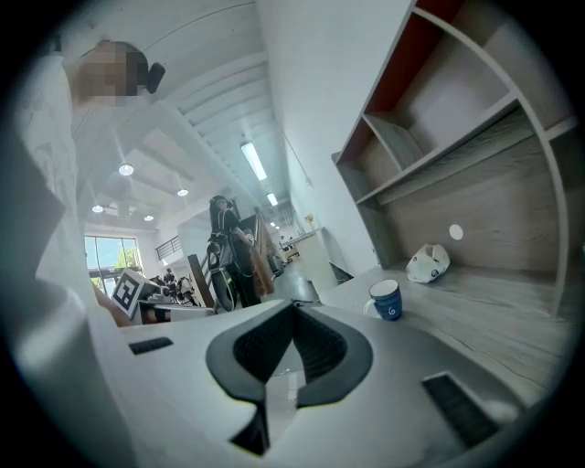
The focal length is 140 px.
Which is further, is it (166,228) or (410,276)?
(166,228)

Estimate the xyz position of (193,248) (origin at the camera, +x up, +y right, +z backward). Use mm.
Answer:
(-398, -2233, -2690)

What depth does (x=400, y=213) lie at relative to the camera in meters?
0.497

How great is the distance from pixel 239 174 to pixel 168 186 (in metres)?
1.561

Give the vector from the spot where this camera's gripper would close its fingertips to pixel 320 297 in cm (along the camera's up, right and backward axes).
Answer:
(-26.7, 13.8, -50.6)

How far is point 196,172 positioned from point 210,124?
1.151 m

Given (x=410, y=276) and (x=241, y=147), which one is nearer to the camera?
(x=410, y=276)

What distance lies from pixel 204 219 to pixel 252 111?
8.797 ft

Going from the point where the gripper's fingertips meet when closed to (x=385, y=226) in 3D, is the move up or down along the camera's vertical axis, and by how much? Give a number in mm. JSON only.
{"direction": "up", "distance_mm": 73}

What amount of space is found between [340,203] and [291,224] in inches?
104.60

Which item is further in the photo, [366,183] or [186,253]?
[186,253]

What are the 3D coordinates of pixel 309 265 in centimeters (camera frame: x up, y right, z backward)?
(-41.4, 19.5, -159.0)

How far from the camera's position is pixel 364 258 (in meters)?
1.073

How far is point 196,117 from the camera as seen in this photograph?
1.266 metres

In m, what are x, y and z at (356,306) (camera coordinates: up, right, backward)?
(-0.266, 0.220, -0.421)

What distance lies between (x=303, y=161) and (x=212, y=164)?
5.054ft

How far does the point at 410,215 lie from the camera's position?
447 millimetres

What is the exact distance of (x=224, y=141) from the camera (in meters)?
1.863

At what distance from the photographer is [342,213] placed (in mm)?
1163

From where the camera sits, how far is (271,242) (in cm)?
366.6

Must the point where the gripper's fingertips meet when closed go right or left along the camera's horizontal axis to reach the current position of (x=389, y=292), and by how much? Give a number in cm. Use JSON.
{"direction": "right", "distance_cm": 24.0}

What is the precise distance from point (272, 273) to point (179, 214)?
9.511 ft

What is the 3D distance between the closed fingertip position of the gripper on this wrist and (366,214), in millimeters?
618

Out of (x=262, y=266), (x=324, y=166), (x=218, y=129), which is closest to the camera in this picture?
(x=324, y=166)

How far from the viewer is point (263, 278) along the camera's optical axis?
2.437m

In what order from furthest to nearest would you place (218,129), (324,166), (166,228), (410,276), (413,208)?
(166,228), (218,129), (324,166), (413,208), (410,276)

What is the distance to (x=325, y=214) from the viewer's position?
1.623 metres
